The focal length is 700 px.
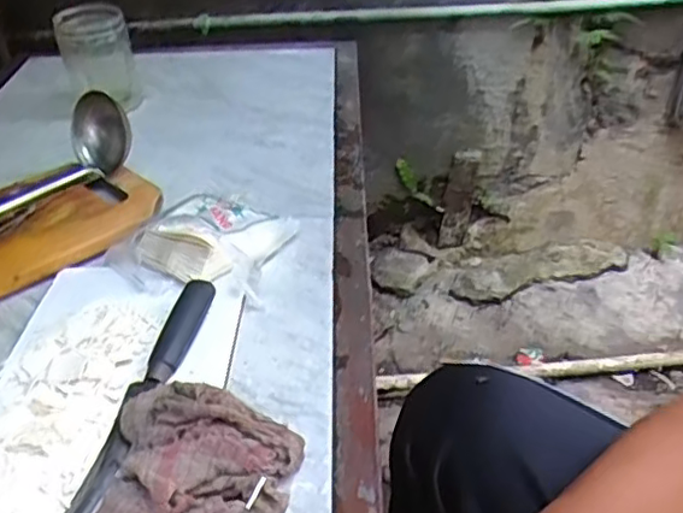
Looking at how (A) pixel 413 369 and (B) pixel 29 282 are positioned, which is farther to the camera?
(A) pixel 413 369

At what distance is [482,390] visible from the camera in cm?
46.8

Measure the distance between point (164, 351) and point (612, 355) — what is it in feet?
3.793

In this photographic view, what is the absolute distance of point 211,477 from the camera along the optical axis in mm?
470

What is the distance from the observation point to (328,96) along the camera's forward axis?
1.000 metres

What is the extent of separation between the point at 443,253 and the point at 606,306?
1.275ft

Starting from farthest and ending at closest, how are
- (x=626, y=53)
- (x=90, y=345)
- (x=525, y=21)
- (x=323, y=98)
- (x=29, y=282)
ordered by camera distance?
(x=626, y=53), (x=525, y=21), (x=323, y=98), (x=29, y=282), (x=90, y=345)

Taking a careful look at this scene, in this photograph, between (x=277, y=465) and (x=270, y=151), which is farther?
(x=270, y=151)

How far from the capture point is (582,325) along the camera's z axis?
1.557 meters

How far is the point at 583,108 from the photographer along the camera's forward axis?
1511 millimetres

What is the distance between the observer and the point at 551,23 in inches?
50.65

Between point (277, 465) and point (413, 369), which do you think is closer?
point (277, 465)

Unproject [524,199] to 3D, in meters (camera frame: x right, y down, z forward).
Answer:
(0.431, -0.135, 1.639)

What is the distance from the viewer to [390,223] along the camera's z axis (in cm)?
167.5

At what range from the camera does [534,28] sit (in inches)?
51.26

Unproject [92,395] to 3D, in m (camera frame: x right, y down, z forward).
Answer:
(-0.190, 0.106, 0.548)

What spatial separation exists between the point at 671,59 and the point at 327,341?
3.770 ft

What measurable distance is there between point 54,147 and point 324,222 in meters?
0.366

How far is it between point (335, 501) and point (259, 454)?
0.199 feet

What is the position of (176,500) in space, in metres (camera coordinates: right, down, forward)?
(-0.104, 0.153, 0.450)

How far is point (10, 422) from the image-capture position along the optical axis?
528 mm

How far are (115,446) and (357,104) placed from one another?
62.9cm

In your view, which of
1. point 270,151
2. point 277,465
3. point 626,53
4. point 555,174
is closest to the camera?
point 277,465
